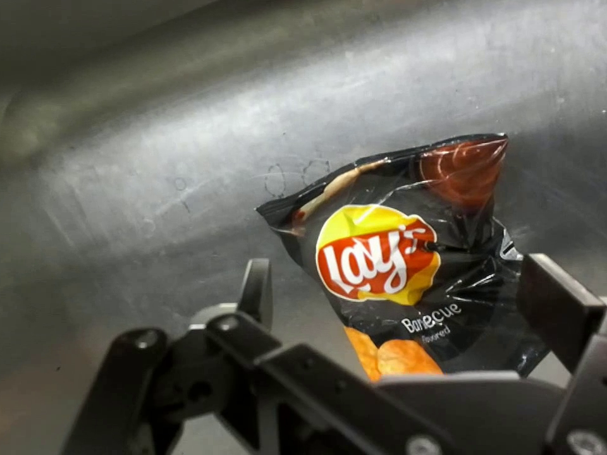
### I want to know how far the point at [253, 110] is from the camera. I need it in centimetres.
24.2 cm

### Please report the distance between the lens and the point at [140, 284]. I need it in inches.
11.1 in

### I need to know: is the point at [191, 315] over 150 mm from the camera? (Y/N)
Y

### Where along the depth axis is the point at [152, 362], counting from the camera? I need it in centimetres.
9.9 cm

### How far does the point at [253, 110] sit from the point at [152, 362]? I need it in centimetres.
16.9 cm

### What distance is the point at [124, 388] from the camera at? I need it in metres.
0.092 m

